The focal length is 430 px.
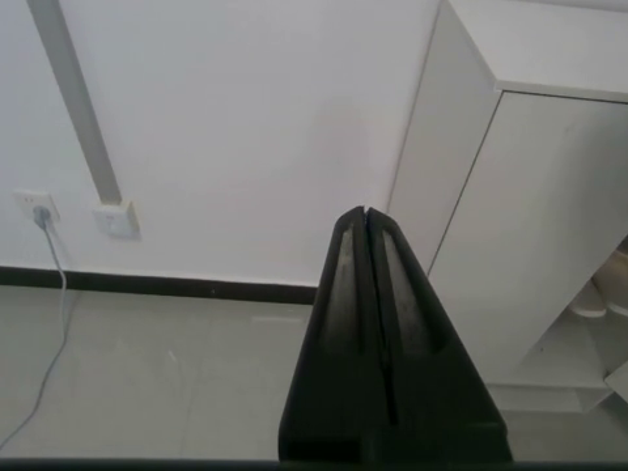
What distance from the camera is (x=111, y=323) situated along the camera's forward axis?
1190 mm

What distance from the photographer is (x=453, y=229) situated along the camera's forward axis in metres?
0.59

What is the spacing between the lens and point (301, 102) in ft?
2.70

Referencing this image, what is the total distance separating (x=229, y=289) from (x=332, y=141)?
0.56 m

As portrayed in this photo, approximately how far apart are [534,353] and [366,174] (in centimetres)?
62.6

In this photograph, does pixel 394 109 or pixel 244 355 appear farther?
pixel 244 355

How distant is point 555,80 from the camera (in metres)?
0.45

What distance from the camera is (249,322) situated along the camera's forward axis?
1.21m

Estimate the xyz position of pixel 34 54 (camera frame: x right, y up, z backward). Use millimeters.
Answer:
(-496, 322, -779)

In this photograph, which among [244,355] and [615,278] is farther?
[244,355]

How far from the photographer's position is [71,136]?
0.89 meters

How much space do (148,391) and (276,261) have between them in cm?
45.4

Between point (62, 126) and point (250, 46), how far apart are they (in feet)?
1.41

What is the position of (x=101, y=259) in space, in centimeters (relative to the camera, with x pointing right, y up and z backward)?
(-57.0, -6.5, -116.8)

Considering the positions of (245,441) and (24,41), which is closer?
(24,41)

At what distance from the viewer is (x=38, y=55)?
78.0 centimetres

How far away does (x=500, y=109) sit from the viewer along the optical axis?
1.520ft

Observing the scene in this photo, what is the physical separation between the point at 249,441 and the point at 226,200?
0.57 meters

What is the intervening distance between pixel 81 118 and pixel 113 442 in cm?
71.9

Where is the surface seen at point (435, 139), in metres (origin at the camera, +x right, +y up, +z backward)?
(0.191, 0.153, -0.673)

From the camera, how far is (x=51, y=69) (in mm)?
795
